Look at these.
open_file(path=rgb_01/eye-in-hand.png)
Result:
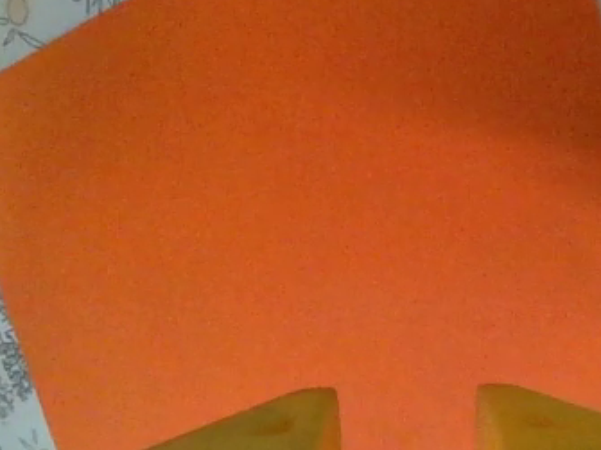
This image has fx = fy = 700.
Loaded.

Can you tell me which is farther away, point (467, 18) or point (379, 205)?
point (379, 205)

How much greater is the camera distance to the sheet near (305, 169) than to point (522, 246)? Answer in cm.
2.4 centimetres behind.

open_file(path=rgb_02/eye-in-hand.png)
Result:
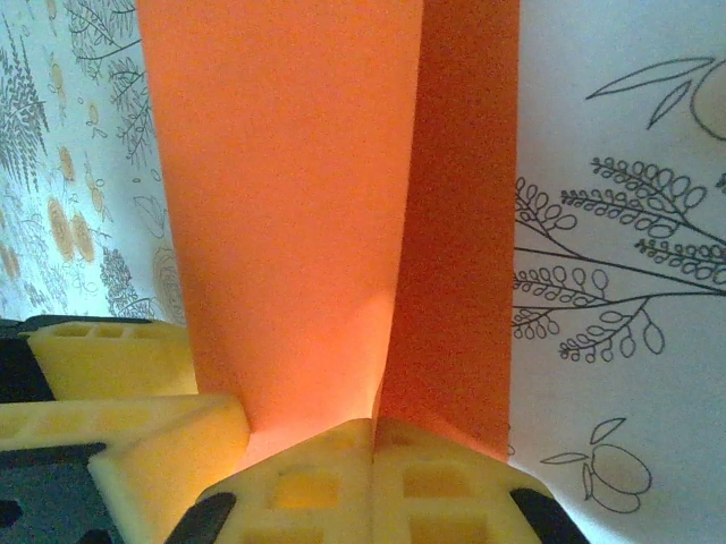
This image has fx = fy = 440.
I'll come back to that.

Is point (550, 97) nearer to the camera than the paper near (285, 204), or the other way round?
Point (550, 97) is nearer.

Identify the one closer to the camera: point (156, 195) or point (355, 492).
Point (355, 492) is closer.

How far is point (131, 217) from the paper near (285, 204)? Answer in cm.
That's roughly 12.1 centimetres.

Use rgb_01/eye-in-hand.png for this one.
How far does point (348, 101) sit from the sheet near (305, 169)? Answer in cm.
Looks like 1.9 centimetres.

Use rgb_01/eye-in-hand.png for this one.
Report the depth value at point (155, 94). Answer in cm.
17.0 centimetres.

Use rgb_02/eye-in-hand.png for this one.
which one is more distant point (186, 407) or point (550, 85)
Point (186, 407) sits farther back.

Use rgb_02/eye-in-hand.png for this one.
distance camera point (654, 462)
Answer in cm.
Its depth is about 7.2 centimetres.

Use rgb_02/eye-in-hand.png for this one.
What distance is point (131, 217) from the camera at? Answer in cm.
It's roughly 19.2 centimetres from the lens.

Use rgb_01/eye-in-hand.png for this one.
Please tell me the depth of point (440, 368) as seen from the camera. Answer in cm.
It's about 14.5 centimetres away.

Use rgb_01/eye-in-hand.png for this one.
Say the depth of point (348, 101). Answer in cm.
It's 13.9 centimetres away.

